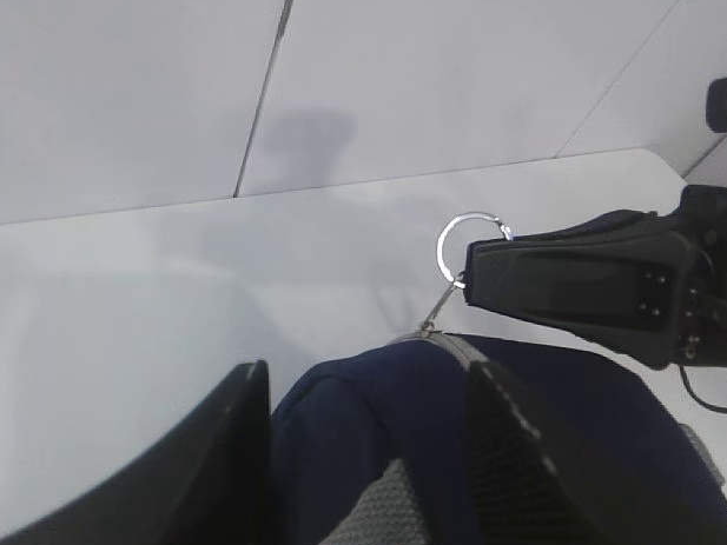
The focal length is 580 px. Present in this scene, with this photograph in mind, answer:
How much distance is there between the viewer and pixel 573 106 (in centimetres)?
58.1

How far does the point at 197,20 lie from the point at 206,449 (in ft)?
0.968

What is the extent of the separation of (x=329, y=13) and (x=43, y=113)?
17.6cm

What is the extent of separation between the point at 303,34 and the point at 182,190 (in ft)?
0.475

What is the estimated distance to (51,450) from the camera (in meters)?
0.301

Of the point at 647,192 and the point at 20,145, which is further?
the point at 647,192

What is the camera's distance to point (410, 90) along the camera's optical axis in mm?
448

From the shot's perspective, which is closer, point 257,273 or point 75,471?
point 75,471

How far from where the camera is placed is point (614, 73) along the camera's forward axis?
0.566m

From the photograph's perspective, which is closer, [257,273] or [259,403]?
[259,403]

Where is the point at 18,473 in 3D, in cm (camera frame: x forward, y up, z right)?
(29.0, -9.9, -17.0)

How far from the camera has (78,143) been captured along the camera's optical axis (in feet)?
1.138

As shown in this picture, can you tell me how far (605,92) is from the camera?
587 mm

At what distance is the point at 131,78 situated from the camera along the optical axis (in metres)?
0.328

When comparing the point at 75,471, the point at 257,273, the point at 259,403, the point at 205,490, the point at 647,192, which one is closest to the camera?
the point at 205,490

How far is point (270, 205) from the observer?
0.461m

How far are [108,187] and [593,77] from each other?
0.443 m

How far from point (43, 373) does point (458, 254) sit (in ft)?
1.054

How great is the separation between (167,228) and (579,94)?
409mm

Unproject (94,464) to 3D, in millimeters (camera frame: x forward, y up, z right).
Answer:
(304, -99, -138)

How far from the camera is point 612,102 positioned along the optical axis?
0.612 metres

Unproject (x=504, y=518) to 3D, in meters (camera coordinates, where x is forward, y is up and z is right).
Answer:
(0.096, -0.040, 0.023)

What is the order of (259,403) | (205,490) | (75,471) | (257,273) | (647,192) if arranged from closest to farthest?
(205,490) < (259,403) < (75,471) < (257,273) < (647,192)
